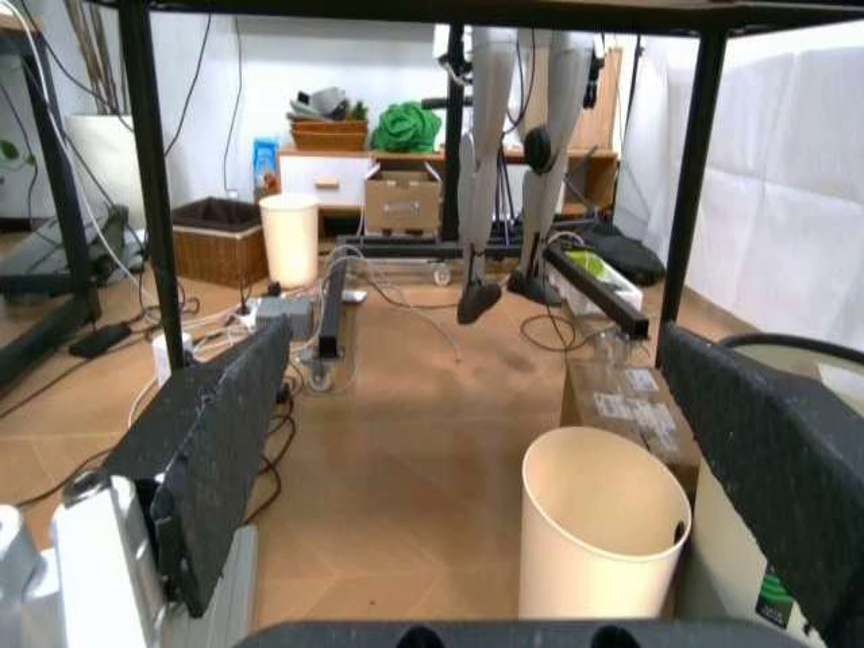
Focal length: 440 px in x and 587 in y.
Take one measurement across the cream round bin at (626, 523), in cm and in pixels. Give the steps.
Physical size ≈ 22.2 cm
Edge pixels: (521, 521), (690, 525)
Size in pixels = √((690 - 521)² + (525 - 521)²) = 169 px
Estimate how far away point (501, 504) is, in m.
0.952
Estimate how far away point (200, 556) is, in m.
0.063
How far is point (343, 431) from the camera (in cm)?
112.5
